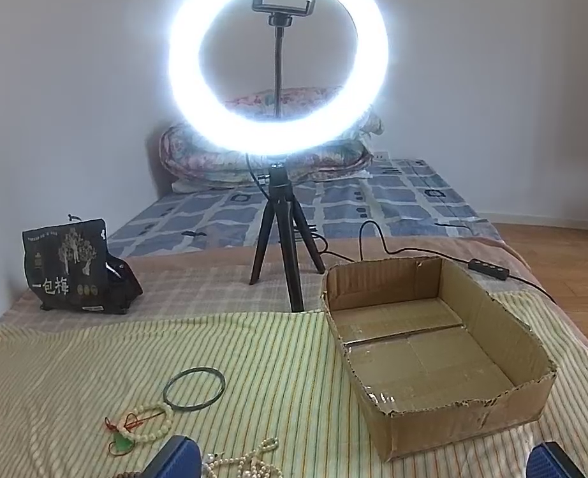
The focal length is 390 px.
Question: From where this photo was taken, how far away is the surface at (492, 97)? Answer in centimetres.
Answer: About 158.0 centimetres from the camera.

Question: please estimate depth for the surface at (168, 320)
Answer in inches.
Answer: Close to 20.5 inches.

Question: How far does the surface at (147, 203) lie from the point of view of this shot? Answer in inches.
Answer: Roughly 51.6 inches.

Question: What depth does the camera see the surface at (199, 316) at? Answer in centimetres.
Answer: That's 53.4 centimetres.

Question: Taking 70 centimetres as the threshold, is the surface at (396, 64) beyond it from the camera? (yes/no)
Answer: Yes

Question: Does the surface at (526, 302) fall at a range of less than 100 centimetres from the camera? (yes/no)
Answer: Yes

